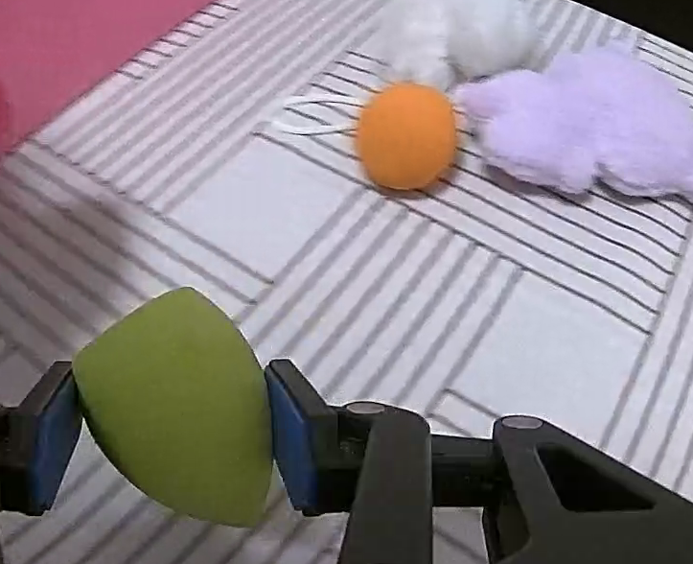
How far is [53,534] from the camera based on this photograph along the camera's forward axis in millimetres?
190

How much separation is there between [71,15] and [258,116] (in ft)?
0.315

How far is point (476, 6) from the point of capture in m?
0.295

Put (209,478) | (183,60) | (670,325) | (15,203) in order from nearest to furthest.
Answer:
1. (209,478)
2. (670,325)
3. (15,203)
4. (183,60)

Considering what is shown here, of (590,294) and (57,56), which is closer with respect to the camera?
(590,294)

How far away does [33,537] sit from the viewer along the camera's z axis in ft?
0.619

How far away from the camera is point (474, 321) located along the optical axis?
0.808ft

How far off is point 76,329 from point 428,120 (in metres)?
0.150

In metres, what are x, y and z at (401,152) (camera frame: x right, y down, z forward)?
(0.021, -0.047, 0.264)

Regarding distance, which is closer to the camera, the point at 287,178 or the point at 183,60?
the point at 287,178

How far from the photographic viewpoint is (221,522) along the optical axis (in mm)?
135

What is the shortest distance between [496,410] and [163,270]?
0.127m

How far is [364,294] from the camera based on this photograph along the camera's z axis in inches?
9.91

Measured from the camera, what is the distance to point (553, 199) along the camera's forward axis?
28.4 centimetres

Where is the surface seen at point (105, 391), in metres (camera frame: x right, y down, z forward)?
(-0.044, 0.021, 0.126)

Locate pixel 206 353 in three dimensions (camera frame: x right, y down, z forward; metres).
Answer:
(-0.026, 0.013, 0.132)

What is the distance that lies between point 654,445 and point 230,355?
0.157 m

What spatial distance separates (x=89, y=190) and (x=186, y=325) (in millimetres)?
170

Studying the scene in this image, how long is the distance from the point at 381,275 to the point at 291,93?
4.32 inches

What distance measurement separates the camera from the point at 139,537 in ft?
0.635

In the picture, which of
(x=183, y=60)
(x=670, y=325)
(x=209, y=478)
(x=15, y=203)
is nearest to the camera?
(x=209, y=478)

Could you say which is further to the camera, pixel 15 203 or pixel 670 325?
pixel 15 203

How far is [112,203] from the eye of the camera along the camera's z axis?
0.274 metres
